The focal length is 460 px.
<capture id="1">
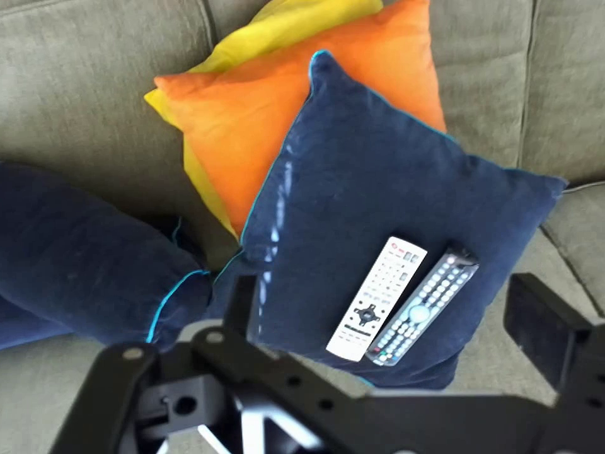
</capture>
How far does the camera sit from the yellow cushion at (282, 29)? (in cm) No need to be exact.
68 centimeters

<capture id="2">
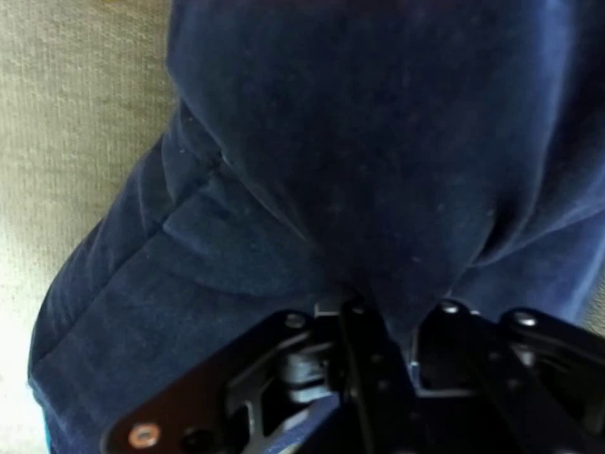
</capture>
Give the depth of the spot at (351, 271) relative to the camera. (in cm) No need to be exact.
14 centimeters

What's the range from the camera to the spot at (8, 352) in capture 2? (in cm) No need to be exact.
39 centimeters

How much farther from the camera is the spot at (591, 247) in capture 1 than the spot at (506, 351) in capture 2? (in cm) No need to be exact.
82 centimeters

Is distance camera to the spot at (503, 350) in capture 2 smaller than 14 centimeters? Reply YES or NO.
YES

